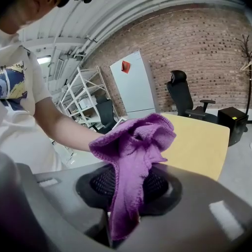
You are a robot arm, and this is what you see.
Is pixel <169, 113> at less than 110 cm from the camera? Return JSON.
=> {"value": false}
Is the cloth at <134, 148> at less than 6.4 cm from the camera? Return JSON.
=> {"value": false}
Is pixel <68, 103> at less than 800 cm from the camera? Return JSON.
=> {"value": true}
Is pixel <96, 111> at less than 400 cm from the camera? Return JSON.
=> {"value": true}
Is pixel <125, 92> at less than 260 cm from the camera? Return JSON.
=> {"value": true}
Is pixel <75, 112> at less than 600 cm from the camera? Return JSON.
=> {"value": true}
